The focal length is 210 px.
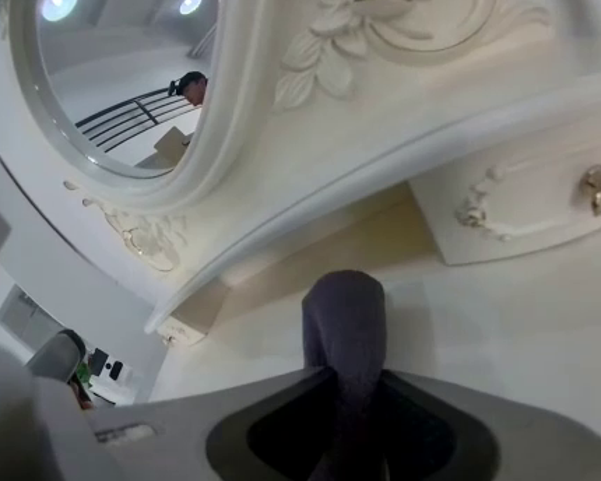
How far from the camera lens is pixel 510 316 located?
2.64 inches

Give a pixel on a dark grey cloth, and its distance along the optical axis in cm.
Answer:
[345,386], 8.6 cm

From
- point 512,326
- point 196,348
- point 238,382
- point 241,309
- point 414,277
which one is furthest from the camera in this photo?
point 196,348

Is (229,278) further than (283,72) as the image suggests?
Yes

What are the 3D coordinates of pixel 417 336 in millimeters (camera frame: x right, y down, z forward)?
(66, 56, 102)

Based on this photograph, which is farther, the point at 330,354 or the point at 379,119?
the point at 379,119

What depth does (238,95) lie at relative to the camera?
0.175 metres

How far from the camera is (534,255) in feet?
0.237

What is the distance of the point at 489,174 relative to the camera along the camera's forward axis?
63 millimetres

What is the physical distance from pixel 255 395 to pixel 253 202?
22.7cm

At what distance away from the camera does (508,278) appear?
0.079 meters

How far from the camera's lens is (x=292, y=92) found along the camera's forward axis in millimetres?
174

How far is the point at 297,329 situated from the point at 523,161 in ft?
0.657

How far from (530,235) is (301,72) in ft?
0.668

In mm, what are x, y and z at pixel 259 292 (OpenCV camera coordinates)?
(-60, 74, 303)

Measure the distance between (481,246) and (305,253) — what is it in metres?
0.213

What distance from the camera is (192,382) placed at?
0.932 feet

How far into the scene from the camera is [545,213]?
55mm
